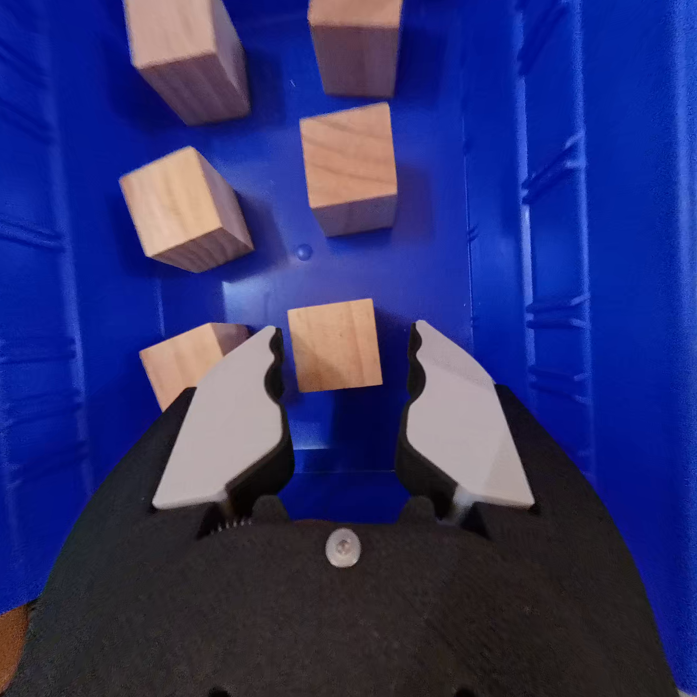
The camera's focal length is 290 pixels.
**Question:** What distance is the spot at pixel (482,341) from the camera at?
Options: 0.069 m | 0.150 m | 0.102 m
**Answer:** 0.150 m

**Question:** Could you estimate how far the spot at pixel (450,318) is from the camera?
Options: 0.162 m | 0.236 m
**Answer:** 0.162 m

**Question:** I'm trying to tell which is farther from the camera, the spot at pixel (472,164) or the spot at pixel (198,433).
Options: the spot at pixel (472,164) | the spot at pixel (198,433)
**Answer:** the spot at pixel (472,164)

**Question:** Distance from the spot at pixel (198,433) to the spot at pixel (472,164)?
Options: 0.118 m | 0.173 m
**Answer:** 0.173 m

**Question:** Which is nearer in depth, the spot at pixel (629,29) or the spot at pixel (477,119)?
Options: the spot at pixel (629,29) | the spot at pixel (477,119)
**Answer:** the spot at pixel (629,29)

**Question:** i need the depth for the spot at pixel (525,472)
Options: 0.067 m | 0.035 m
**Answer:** 0.067 m

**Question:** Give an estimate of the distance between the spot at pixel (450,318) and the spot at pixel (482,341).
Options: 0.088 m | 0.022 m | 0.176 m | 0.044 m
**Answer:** 0.022 m

